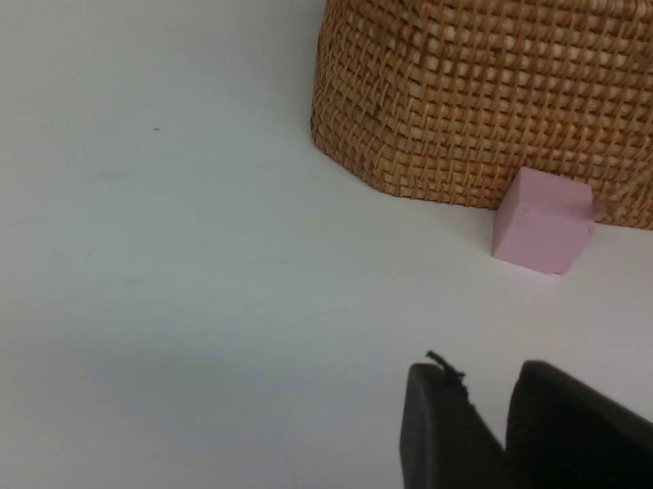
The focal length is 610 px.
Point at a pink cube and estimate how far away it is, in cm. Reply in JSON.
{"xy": [543, 225], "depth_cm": 28.5}
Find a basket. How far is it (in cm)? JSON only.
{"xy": [473, 89], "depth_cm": 27.9}
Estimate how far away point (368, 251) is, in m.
0.299
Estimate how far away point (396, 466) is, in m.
0.221
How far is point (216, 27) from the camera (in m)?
0.446
